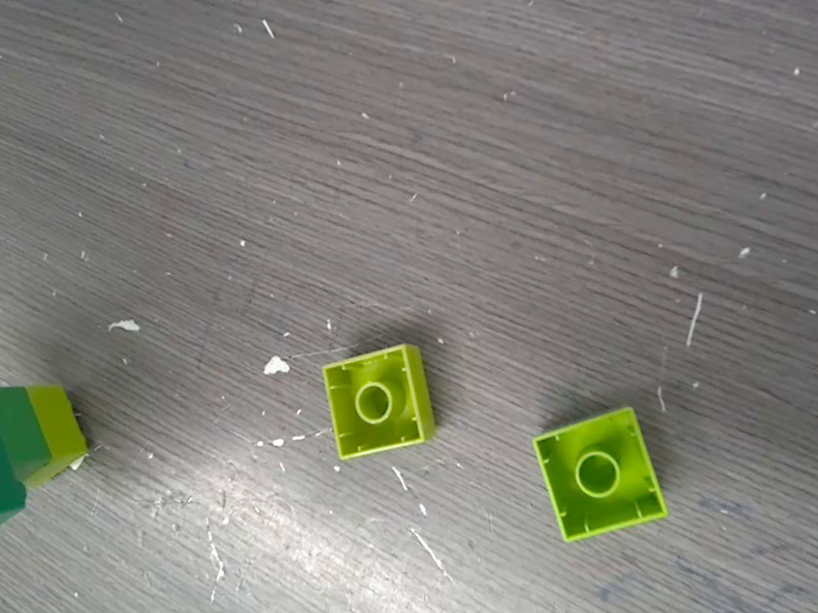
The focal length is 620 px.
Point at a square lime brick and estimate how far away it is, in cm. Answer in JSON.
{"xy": [596, 467], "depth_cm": 19.4}
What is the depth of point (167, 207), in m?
0.267
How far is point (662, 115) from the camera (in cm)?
20.9
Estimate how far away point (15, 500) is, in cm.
22.7
